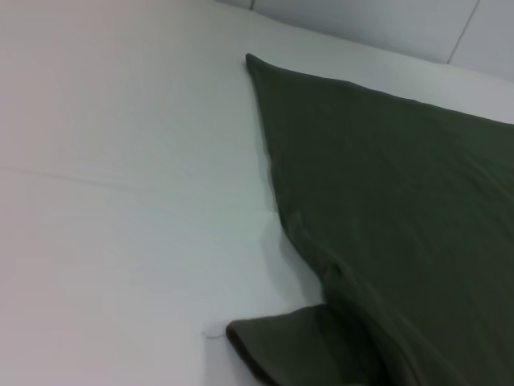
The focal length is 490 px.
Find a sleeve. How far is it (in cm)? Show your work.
Position in the image: (282, 346)
Opposite edges: (231, 344), (373, 344)
Span in the image = 373 - 231 = 142 px
Real span ≈ 7.8 cm
Distance = focal length · real span / span in the image = 490 · 7.8 / 142 = 26.9 cm
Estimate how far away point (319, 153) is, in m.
0.446
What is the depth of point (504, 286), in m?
0.353
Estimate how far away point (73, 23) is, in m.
0.548
